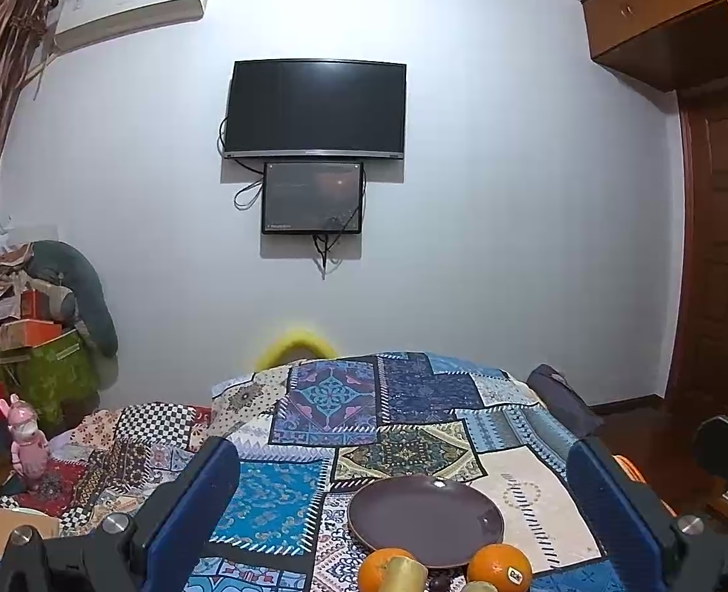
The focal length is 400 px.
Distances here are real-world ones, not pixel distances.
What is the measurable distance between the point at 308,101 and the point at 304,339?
3.227ft

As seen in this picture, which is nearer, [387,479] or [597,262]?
[387,479]

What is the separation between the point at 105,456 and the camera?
82.3 cm

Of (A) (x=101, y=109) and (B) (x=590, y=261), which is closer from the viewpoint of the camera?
(A) (x=101, y=109)

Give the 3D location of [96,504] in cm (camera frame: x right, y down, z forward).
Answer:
(-57.7, 41.2, 60.1)

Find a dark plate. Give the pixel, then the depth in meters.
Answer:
[426, 520], 0.434 meters

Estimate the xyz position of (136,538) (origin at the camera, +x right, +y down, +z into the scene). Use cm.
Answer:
(-5.0, 4.9, 6.2)

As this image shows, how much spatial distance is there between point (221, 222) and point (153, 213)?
0.323 metres

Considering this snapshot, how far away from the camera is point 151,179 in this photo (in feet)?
4.855

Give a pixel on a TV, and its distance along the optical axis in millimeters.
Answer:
[317, 108], 1462 millimeters

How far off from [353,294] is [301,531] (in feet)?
4.183

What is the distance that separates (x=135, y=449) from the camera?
0.853 meters

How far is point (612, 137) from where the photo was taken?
1700 mm

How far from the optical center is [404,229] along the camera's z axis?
163.9 centimetres

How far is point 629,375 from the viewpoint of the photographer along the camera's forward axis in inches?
75.37

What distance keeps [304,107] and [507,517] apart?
152.7 centimetres

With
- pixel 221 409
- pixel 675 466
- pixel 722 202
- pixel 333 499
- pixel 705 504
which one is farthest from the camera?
pixel 722 202

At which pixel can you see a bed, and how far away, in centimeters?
(404, 420), 72.8 centimeters

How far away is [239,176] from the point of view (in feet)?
5.020

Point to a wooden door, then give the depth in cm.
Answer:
(719, 247), 148.3 cm

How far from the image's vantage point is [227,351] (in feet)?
5.273

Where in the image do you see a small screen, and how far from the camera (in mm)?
(314, 198), 1503 mm
